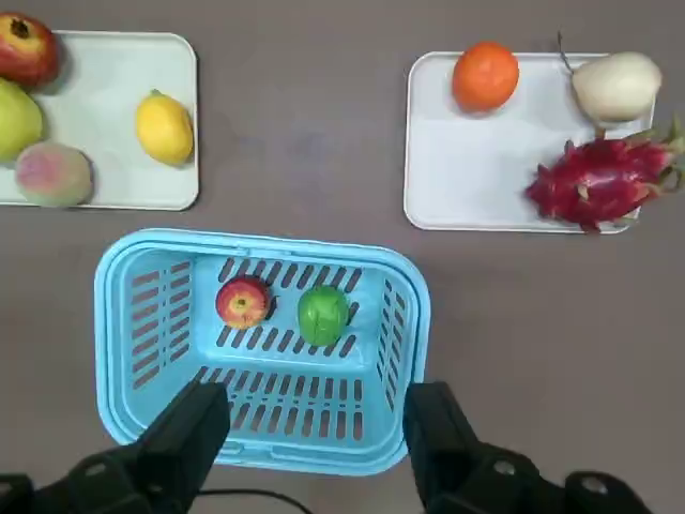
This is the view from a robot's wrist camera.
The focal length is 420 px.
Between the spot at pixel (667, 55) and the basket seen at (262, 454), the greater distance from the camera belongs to the spot at pixel (667, 55).
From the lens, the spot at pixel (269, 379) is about 554 mm away.
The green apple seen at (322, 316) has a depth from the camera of 500 mm.
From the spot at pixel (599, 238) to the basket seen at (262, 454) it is 498 mm.
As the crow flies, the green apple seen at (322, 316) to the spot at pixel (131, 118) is 360 mm.
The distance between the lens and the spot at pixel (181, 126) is 495 mm.
